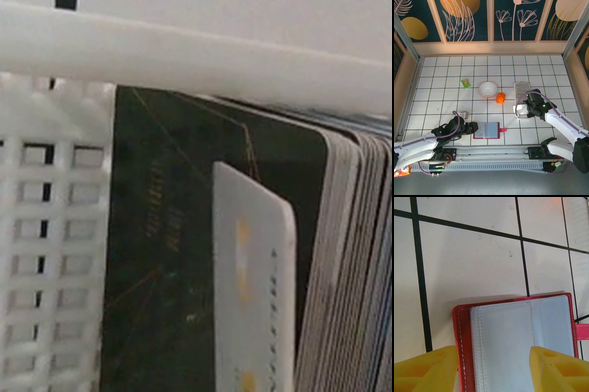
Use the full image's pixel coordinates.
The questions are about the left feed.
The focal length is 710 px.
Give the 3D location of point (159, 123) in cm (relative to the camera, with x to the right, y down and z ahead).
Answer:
(-0.6, -1.2, 12.0)

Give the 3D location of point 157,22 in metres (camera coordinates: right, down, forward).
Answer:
(-0.007, -0.033, 0.141)

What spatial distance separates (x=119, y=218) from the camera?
0.14 m

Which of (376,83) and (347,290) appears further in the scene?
(376,83)

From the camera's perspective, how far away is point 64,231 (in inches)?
5.53

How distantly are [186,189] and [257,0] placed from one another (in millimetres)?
56

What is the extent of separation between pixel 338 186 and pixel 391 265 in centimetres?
1.9

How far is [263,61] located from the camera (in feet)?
0.48

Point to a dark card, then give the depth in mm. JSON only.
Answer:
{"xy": [170, 274], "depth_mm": 119}

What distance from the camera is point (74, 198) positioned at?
0.14 m

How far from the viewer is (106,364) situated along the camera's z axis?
145mm

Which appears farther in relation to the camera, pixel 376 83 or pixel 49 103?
pixel 376 83

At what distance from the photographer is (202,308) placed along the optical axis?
0.356 feet

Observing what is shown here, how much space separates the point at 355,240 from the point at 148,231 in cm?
3.8

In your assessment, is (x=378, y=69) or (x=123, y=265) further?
(x=378, y=69)

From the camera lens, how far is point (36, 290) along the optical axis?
0.14 m

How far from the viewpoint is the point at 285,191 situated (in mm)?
99
